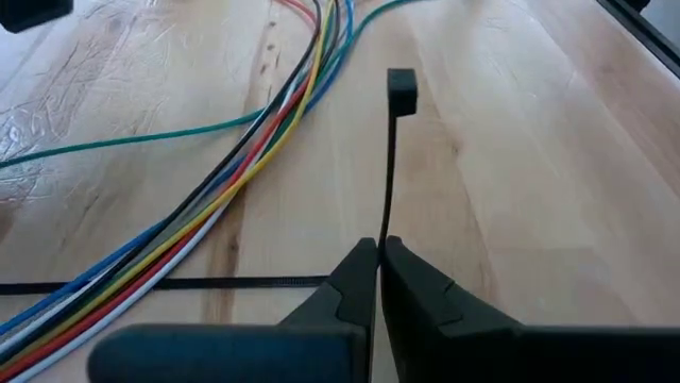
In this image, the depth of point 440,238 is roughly 131 mm.
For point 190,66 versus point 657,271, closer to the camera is point 657,271.
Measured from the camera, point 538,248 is 129 mm away.
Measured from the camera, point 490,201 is 141 mm away.
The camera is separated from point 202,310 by 116 mm.
